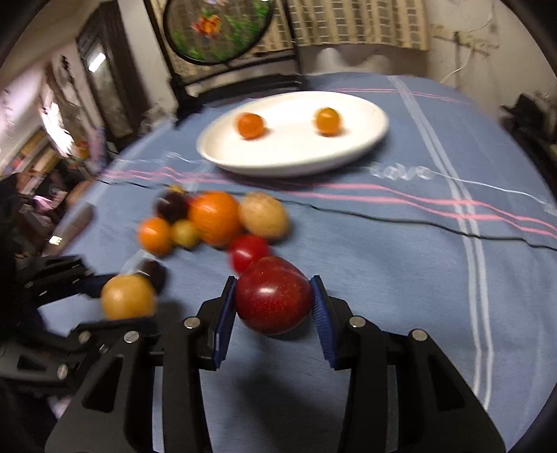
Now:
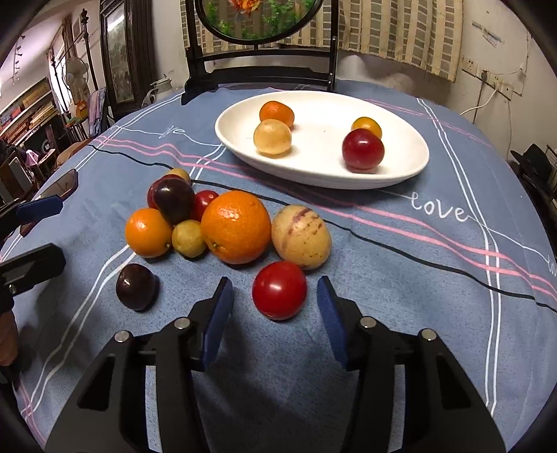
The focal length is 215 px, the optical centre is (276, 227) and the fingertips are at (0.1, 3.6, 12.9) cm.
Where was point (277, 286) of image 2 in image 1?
[242, 252]
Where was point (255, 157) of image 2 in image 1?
[232, 164]
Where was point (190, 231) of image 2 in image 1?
[187, 228]
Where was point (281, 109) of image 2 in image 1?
[251, 118]
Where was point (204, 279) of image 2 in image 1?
[201, 263]
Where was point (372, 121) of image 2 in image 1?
[329, 109]
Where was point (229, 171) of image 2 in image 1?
[216, 179]
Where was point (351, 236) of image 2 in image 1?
[312, 209]
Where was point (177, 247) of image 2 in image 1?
[178, 242]
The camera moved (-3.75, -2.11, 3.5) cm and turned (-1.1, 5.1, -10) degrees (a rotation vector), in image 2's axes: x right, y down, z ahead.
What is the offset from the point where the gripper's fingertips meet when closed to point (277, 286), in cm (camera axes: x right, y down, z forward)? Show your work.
In image 1: (242, 252)
Lens distortion: small
Without the rotation = (242, 252) rotated by (1.1, -5.1, 10) degrees = (219, 240)
Parallax in x = 219 - 277 = -58 px
Pixels from centre = 219 - 276 = -57 px
Depth = (focal length × move right - pixels from centre × move ahead) / parallax = (215 × (-3.75) - (-57) × 3.5) / (-58) = (-806.25 - (-199.5)) / (-58) = -606.75 / (-58) = 10.5 cm
Right of the camera = (x - centre x) × depth / focal length = (277 - 276) × 10.5 / 215 = 0.0 cm
Down from the camera = (y - centre y) × depth / focal length = (286 - 227) × 10.5 / 215 = 2.9 cm
Offset = (right, down, depth) - fingertips = (0.0, 2.9, 10.5) - (0.1, 3.6, 12.9) = (-0.1, -0.7, -2.4) cm
Between the fingers? maybe
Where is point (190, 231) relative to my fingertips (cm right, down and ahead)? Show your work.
In image 1: (187, 228)
Lens distortion: too large to triangulate
Estimated depth ≈ 13.5 cm
Right of the camera ≈ -5.7 cm
Down from the camera ≈ 0.2 cm
Offset = (right, down, depth) - fingertips = (-5.7, 0.2, 13.5) - (0.1, 3.6, 12.9) = (-5.8, -3.4, 0.6) cm
Between the fingers? no
